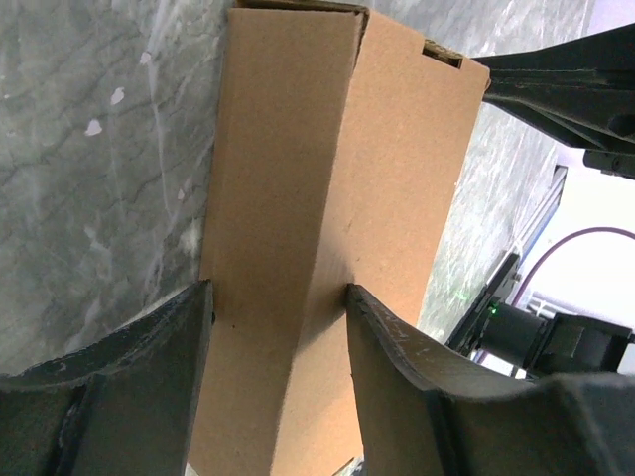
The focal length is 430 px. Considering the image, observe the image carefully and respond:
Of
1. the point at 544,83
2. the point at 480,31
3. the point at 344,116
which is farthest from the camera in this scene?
the point at 480,31

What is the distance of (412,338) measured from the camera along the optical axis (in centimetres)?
9.5

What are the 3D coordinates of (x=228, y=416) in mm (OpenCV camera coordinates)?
(-33, 66, 155)

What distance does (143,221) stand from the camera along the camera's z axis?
13.2 centimetres

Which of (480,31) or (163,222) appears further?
(480,31)

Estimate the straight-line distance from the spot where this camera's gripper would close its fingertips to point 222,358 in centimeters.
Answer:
3.1

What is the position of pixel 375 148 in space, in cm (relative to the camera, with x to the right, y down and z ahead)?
(1.6, -2.5, 12.2)

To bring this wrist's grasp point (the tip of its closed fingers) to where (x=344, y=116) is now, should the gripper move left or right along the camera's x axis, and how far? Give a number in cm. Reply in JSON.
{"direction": "right", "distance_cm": 2.0}

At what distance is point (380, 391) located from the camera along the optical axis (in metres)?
0.09

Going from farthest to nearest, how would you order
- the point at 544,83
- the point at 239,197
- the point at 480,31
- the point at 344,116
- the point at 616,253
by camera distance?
the point at 616,253
the point at 480,31
the point at 544,83
the point at 239,197
the point at 344,116

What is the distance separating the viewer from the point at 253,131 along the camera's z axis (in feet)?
0.41

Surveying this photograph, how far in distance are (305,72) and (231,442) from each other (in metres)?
0.13

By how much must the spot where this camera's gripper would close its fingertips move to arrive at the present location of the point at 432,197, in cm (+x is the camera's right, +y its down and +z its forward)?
(5.8, -3.4, 2.0)

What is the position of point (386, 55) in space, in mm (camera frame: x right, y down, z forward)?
(17, -46, 110)

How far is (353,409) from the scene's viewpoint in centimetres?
18.4

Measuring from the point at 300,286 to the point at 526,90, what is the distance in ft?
0.43

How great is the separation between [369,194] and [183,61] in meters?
0.07

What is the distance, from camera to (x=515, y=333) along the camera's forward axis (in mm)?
487

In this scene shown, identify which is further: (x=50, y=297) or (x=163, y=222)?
(x=163, y=222)

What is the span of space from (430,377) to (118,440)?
0.05 metres

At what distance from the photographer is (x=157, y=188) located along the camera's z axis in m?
0.13

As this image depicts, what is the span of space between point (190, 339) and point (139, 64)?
77 mm

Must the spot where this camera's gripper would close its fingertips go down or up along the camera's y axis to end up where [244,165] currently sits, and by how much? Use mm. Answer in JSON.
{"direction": "up", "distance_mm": 40}

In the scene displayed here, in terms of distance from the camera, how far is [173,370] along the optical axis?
10.1cm

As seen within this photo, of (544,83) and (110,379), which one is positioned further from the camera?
(544,83)

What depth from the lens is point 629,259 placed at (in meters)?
0.67
